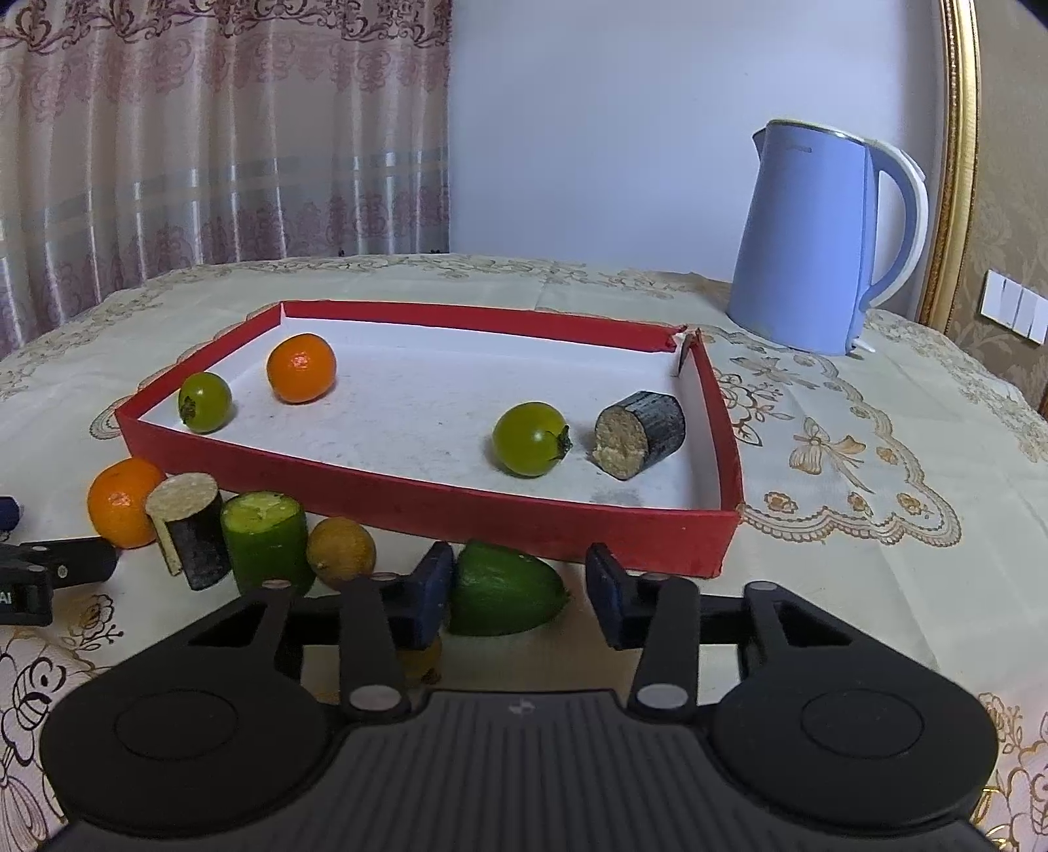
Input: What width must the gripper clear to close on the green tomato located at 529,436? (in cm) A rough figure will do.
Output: About 3 centimetres
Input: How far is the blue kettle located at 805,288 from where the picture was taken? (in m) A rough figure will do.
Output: About 0.40 metres
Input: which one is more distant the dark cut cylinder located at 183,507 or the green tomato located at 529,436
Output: The green tomato
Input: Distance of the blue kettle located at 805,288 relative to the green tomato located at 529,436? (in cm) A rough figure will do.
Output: About 36 centimetres
